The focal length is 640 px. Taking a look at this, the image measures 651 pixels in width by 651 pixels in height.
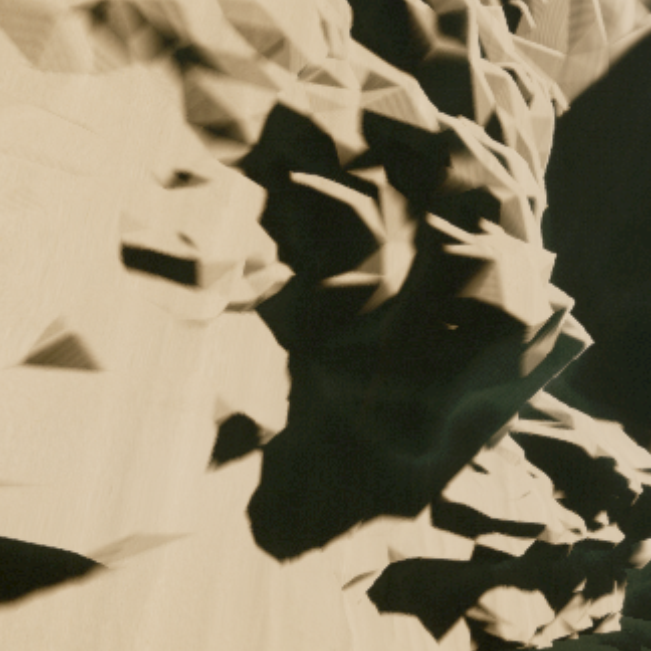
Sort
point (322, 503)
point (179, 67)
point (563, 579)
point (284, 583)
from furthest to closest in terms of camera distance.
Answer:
point (563, 579) > point (322, 503) > point (284, 583) > point (179, 67)

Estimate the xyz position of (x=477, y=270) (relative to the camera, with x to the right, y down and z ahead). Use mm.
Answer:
(2636, -967, 10716)

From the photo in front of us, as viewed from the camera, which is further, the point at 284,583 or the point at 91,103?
the point at 284,583

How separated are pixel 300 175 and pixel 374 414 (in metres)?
4.77

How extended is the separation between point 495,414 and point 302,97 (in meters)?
8.60

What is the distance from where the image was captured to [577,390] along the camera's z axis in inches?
891

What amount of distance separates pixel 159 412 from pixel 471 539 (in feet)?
30.5

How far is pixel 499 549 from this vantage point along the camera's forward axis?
14.7 metres

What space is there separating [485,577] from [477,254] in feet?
30.9

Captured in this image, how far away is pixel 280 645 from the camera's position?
9.35 metres

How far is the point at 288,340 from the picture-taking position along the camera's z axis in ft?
36.6

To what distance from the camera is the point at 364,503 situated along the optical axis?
42.0 feet

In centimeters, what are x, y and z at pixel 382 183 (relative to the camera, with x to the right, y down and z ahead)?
(100, -238, 1052)

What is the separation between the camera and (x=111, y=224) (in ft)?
26.4

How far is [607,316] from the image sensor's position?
82.4ft

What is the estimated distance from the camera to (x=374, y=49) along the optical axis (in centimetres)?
1304

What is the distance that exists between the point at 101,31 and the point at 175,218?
7.73ft

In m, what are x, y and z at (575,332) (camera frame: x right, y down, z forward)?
(5.54, 0.14, 13.57)

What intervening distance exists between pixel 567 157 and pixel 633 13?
5.63m

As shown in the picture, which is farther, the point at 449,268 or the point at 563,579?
the point at 563,579

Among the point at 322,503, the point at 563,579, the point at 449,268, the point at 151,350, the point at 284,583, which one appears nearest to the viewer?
the point at 151,350

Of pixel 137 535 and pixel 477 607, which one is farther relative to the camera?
pixel 477 607

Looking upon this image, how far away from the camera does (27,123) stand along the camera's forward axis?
6.65 metres
